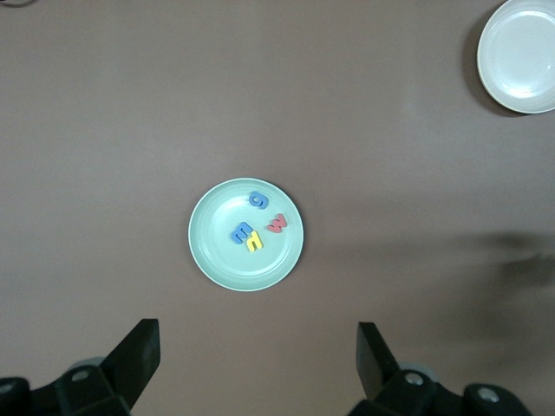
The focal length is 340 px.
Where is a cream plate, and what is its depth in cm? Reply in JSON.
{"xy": [519, 55], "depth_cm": 57.7}
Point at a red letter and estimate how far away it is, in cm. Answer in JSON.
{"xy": [277, 224], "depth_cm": 60.0}
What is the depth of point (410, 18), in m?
0.578
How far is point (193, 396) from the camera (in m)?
0.637
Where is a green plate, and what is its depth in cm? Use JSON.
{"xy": [216, 253], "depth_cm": 60.4}
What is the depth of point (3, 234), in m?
0.603
